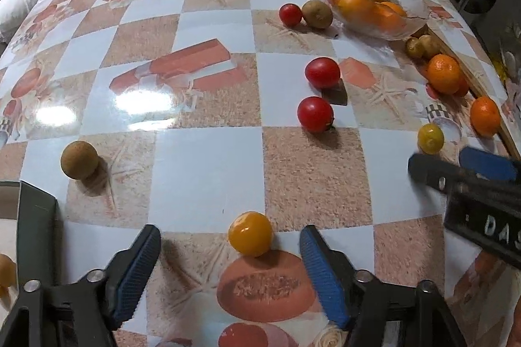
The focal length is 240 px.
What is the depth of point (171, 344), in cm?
10.5
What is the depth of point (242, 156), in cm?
14.0
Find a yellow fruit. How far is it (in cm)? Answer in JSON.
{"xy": [249, 233], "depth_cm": 10.8}
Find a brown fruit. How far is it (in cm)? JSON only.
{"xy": [316, 11], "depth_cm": 15.9}
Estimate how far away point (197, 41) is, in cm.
17.5
